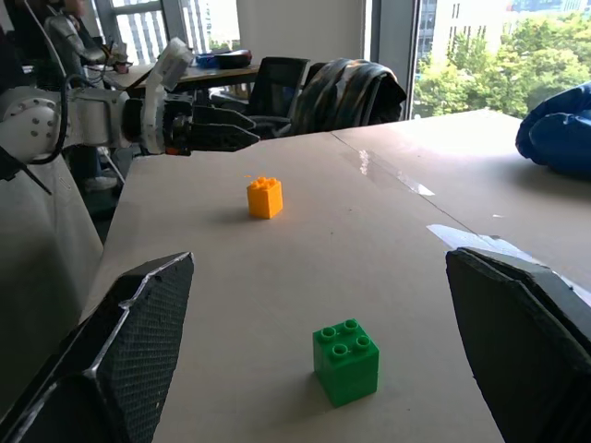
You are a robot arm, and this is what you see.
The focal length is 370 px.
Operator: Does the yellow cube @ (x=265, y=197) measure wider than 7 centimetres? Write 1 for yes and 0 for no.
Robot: 0
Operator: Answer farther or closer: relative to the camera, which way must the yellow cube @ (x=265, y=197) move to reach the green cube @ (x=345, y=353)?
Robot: closer
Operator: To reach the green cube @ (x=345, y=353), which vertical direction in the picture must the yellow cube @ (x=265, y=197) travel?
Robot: down
